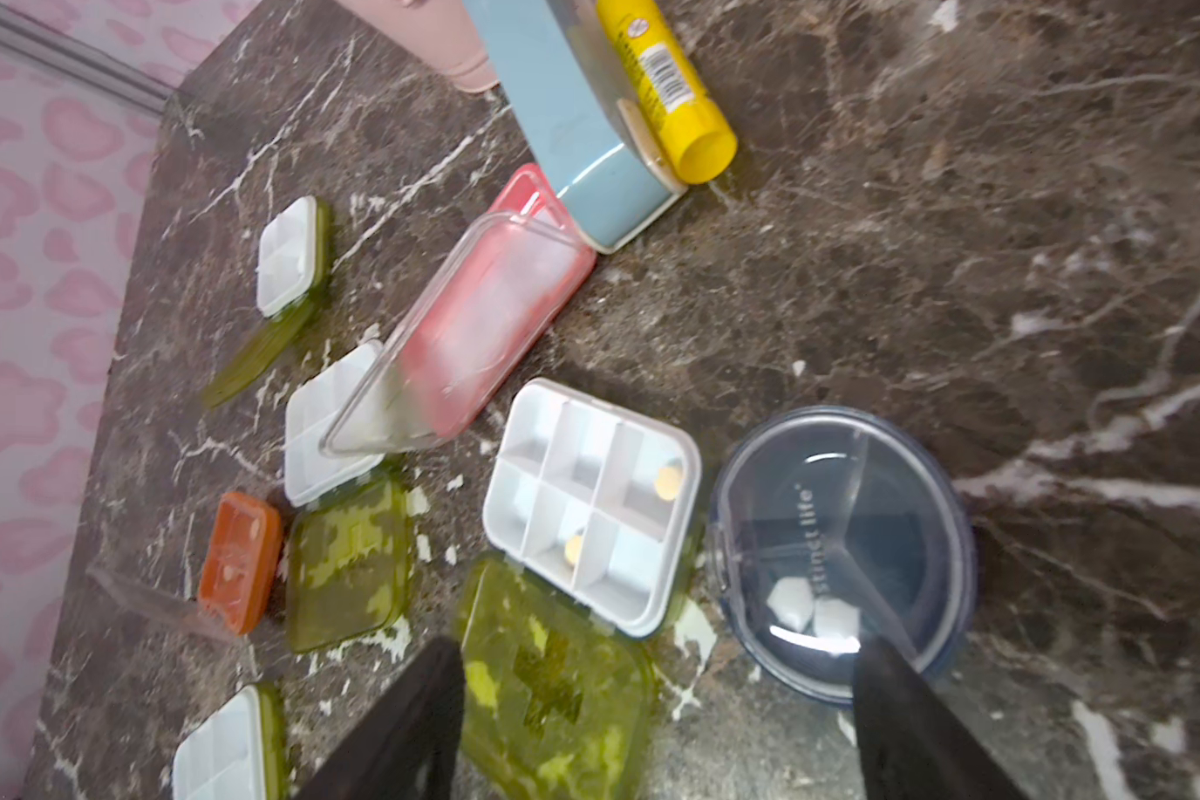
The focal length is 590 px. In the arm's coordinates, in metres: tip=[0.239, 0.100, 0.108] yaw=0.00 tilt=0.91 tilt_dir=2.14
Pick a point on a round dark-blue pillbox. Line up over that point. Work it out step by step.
Round dark-blue pillbox: pixel (843, 543)
Spot straight below the gripper: (824, 603)
Offset right in the picture ≈ 0.006 m
Offset up in the picture ≈ 0.014 m
Picture right, in the arm's axes = (cos(yaw), sin(yaw)) = (cos(0.00), sin(0.00)) = (1.000, 0.000)
Picture up, in the arm's axes = (-sin(yaw), cos(yaw)) = (0.000, 1.000)
Move = offset right × picture right + offset up × picture up = 0.006 × (1.000, 0.000) + 0.014 × (0.000, 1.000) = (0.006, 0.014) m
New position = tip + move = (0.239, 0.100) + (0.006, 0.014) = (0.245, 0.114) m
Distance to move = √(0.006² + 0.014²) = 0.015 m
Lined up to begin with (within 0.02 m)? 0.015 < 0.02, so yes
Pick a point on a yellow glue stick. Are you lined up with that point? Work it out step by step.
Yellow glue stick: pixel (668, 80)
Spot straight below the gripper: (824, 603)
Offset right in the picture ≈ -0.047 m
Offset up in the picture ≈ 0.170 m
Picture right, in the arm's axes = (cos(yaw), sin(yaw)) = (cos(0.00), sin(0.00)) = (1.000, 0.000)
Picture up, in the arm's axes = (-sin(yaw), cos(yaw)) = (0.000, 1.000)
Move = offset right × picture right + offset up × picture up = -0.047 × (1.000, 0.000) + 0.170 × (0.000, 1.000) = (-0.047, 0.170) m
New position = tip + move = (0.239, 0.100) + (-0.047, 0.170) = (0.192, 0.270) m
Distance to move = √((-0.047)² + 0.170²) = 0.176 m
Lined up (within 0.02 m)? 0.176 ≥ 0.02, so no
